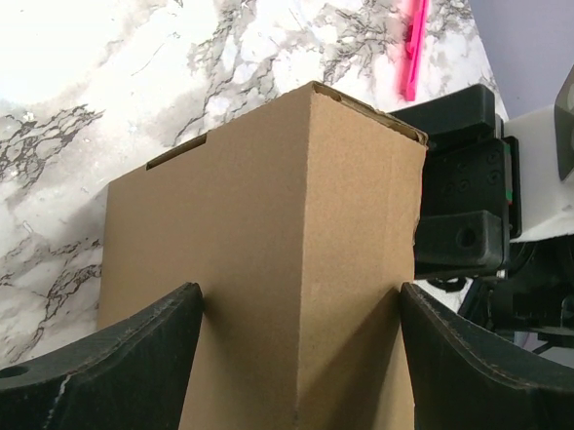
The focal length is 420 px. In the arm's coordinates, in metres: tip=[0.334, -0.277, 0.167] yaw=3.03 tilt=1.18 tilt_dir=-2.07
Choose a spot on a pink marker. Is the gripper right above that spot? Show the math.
Pink marker: at (414, 36)
Spot straight below the gripper: (140, 297)
Offset right in the image ≈ 0.280 m
Offset up in the image ≈ 0.298 m
Image right, in the arm's axes = (cos(yaw), sin(yaw)) = (cos(3.03), sin(3.03)) = (-0.994, 0.111)
Image up, in the arm's axes = (-sin(yaw), cos(yaw)) = (-0.111, -0.994)
Move = offset right × image right + offset up × image up = 0.280 × (-0.994, 0.111) + 0.298 × (-0.111, -0.994) = (-0.311, -0.265) m
New position = tip + move = (0.334, -0.277) + (-0.311, -0.265) = (0.023, -0.542) m
Distance to move = √((-0.311)² + (-0.265)²) = 0.409 m
Lined up (within 0.02 m)? 0.409 ≥ 0.02, so no
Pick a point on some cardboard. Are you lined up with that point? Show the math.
Cardboard: at (268, 214)
Spot straight below the gripper: (140, 297)
Offset right in the image ≈ -0.026 m (measured parallel to the ground, though from here the point appears right of the landing spot)
Offset up in the image ≈ 0.021 m
Image right, in the arm's axes = (cos(yaw), sin(yaw)) = (cos(3.03), sin(3.03)) = (-0.994, 0.111)
Image up, in the arm's axes = (-sin(yaw), cos(yaw)) = (-0.111, -0.994)
Move = offset right × image right + offset up × image up = -0.026 × (-0.994, 0.111) + 0.021 × (-0.111, -0.994) = (0.024, -0.024) m
New position = tip + move = (0.334, -0.277) + (0.024, -0.024) = (0.358, -0.301) m
Distance to move = √(0.024² + (-0.024)²) = 0.034 m
Lined up (within 0.02 m)? 0.034 ≥ 0.02, so no
